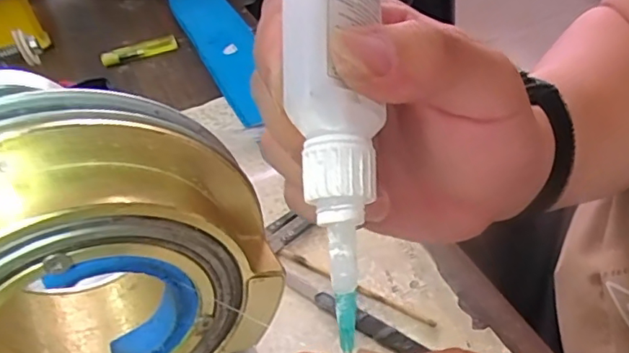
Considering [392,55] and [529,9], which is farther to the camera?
[529,9]

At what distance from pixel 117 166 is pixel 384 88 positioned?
0.264 feet

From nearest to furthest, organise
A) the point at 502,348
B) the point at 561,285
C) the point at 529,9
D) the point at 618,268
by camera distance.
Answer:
the point at 502,348 < the point at 618,268 < the point at 561,285 < the point at 529,9

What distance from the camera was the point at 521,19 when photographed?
6.000 ft

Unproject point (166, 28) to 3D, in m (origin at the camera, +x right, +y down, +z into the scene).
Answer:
(-0.160, -0.163, 0.618)

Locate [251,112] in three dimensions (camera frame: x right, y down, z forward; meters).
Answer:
(-0.053, -0.056, 0.477)

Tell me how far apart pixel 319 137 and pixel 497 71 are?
61 mm

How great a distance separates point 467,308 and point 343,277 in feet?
0.637

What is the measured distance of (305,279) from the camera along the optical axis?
354 mm

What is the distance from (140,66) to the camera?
1.882 ft

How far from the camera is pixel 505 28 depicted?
5.886 feet

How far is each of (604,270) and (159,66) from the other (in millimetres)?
453

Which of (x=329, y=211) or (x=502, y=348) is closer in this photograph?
(x=329, y=211)

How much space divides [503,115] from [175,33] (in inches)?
19.73

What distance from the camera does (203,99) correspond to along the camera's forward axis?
20.49 inches

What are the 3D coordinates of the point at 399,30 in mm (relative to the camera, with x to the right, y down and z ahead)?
(25, -42, 156)

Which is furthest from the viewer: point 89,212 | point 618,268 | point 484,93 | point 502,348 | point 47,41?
point 47,41

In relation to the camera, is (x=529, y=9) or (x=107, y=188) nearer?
(x=107, y=188)

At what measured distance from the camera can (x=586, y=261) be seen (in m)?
0.370

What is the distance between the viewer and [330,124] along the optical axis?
0.155 m

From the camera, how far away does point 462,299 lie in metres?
0.326

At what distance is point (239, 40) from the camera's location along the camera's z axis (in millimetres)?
562

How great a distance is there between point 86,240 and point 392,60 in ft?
0.316
